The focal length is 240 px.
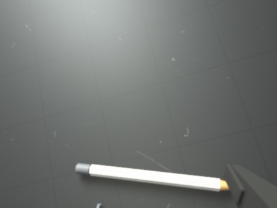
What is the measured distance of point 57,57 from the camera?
0.784ft

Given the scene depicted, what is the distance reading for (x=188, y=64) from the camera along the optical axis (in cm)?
21.2

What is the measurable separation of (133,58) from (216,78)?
0.240 ft

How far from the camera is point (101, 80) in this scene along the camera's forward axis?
0.732ft

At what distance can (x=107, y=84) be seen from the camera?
0.221 m

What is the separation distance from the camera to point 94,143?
208 millimetres

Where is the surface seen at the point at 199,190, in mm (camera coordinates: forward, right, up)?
(182, 46, -65)

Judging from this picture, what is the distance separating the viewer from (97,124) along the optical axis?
212 millimetres

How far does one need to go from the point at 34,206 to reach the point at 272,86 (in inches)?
8.58

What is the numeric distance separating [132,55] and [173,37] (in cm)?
3.8

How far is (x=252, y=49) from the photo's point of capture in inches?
8.06

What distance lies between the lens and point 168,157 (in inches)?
7.61

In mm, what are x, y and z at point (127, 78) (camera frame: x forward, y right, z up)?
(219, -10, 23)

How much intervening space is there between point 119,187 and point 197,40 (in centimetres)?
14.0

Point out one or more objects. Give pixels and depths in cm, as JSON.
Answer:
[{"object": "pencil", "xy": [152, 177], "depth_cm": 18.3}]
